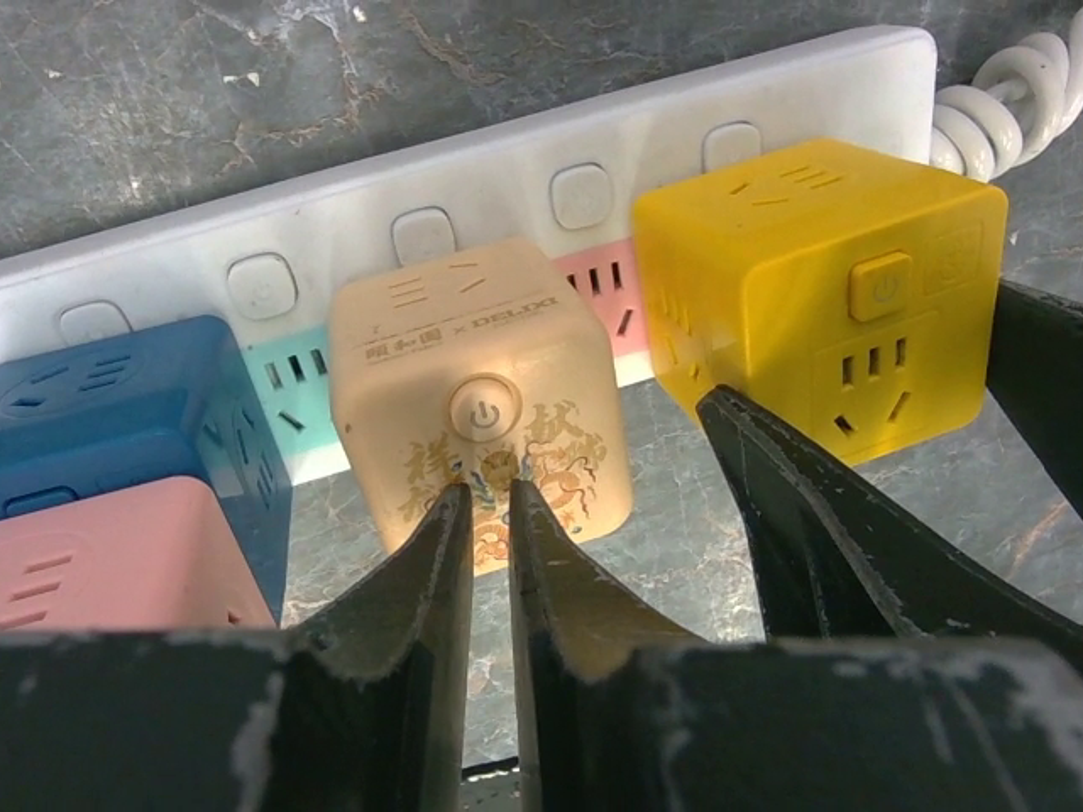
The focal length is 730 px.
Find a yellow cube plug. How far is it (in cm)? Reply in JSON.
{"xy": [821, 252], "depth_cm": 14.1}
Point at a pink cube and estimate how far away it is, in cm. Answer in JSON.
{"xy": [124, 559], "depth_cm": 11.2}
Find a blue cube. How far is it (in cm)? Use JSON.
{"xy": [93, 418], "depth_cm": 13.6}
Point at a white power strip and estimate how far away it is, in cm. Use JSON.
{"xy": [244, 257], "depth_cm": 17.8}
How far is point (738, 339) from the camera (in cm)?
15.0
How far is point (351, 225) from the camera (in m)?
0.180
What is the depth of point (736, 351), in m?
0.152
